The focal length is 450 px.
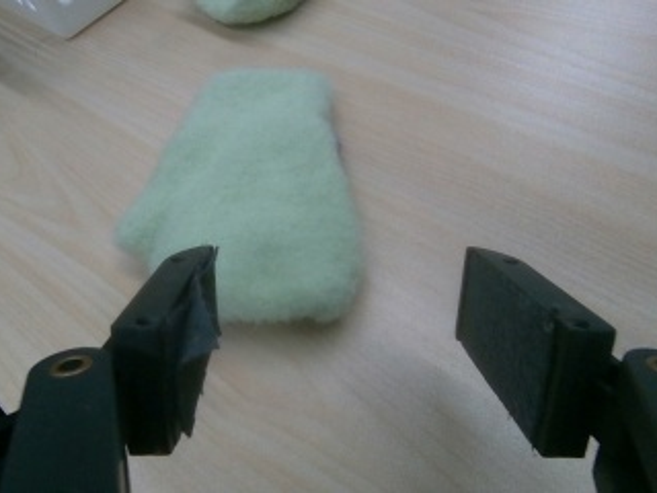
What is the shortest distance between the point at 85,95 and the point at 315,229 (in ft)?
0.51

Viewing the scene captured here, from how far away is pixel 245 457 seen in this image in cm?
12.4

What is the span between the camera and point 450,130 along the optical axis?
17.6 cm

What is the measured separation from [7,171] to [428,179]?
19.0 centimetres

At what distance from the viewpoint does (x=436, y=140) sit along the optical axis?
174mm

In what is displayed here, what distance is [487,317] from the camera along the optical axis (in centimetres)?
9.2

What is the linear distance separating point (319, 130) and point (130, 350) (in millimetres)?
127

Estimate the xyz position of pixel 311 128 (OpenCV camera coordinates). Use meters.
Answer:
(-0.007, -0.046, 0.173)

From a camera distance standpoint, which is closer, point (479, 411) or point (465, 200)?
point (479, 411)

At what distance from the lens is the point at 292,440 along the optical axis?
0.409ft

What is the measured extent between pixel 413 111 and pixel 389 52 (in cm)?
4.0

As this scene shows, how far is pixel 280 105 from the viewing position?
0.18 meters

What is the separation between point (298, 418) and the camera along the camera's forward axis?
12.8 centimetres

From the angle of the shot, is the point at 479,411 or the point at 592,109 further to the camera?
the point at 592,109

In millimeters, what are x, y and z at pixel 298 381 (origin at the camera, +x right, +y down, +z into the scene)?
(-9, 40, 133)

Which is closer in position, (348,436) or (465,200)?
(348,436)

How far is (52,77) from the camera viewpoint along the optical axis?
0.23m
